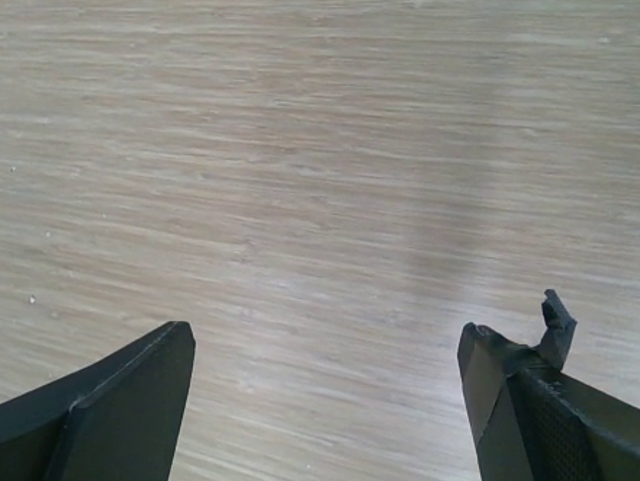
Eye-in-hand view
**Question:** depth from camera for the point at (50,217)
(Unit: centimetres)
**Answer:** 43.6 cm

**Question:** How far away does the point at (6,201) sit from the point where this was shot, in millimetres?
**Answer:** 452 mm

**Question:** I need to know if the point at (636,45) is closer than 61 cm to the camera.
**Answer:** yes

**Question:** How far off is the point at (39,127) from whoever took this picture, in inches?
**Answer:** 17.2 in

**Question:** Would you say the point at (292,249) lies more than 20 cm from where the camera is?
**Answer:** yes

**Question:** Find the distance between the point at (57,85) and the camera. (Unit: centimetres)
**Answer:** 43.0 cm

